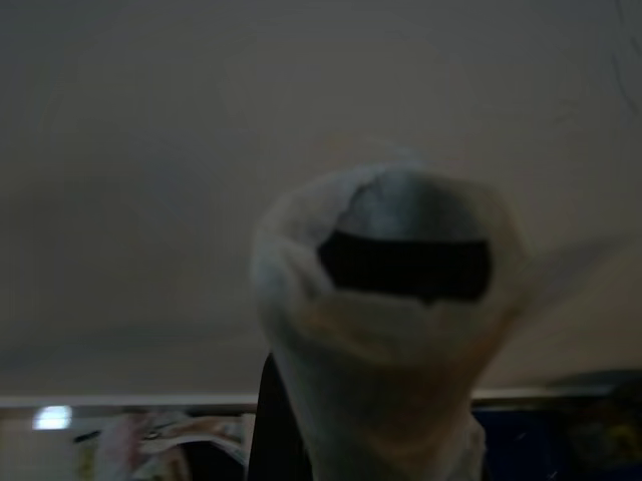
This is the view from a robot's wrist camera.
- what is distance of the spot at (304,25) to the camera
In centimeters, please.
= 17.0
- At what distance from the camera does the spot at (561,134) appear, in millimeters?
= 222
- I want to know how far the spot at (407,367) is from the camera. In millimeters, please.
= 88
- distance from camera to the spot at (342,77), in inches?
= 7.4
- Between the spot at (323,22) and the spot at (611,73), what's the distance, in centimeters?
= 14.4
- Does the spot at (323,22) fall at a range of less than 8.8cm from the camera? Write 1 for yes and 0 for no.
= 0
